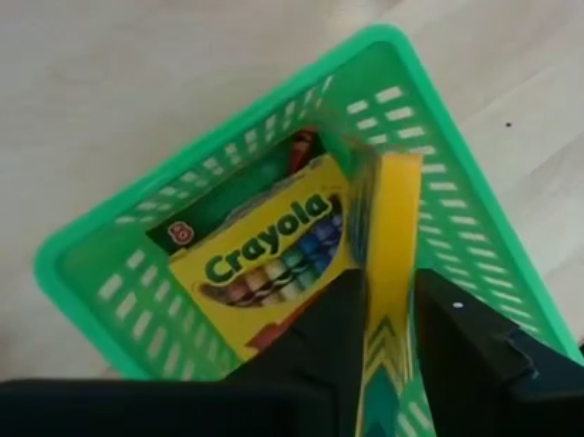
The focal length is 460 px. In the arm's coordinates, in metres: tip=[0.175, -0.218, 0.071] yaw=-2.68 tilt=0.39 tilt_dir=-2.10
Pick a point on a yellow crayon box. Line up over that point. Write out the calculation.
Yellow crayon box: pixel (265, 263)
Where the gripper would land: (386, 290)
Error right in the picture ~ -0.018 m
Error up in the picture ~ -0.008 m, after correcting for the viewing angle (in raw pixels, the point is above the landing spot)
Picture right, in the arm's axes = (cos(yaw), sin(yaw)) = (cos(-2.68), sin(-2.68)) = (-0.895, -0.445)
Picture up, in the arm's axes = (-sin(yaw), cos(yaw)) = (0.445, -0.895)
Move = error right * picture right + error up * picture up = -0.018 * (-0.895, -0.445) + (-0.008) * (0.445, -0.895) = (0.013, 0.015) m
New position = tip + move = (0.175, -0.218) + (0.013, 0.015) = (0.188, -0.203) m
Distance to move = sqrt(0.013**2 + 0.015**2) = 0.01985 m
Lined up to begin with (within 0.02 m)? 0.01985 < 0.02, so yes
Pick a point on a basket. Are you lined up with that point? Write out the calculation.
Basket: pixel (363, 91)
Where the gripper would land: (386, 290)
Error right in the picture ~ 0.010 m, after correcting for the viewing angle (in raw pixels, the point is left of the landing spot)
Error up in the picture ~ 0.051 m
Picture right, in the arm's axes = (cos(yaw), sin(yaw)) = (cos(-2.68), sin(-2.68)) = (-0.895, -0.445)
Picture up, in the arm's axes = (-sin(yaw), cos(yaw)) = (0.445, -0.895)
Move = error right * picture right + error up * picture up = 0.010 * (-0.895, -0.445) + 0.051 * (0.445, -0.895) = (0.014, -0.050) m
New position = tip + move = (0.175, -0.218) + (0.014, -0.050) = (0.189, -0.268) m
Distance to move = sqrt(0.014**2 + (-0.050)**2) = 0.052 m
Lined up (within 0.02 m)? 0.052 >= 0.02, so no
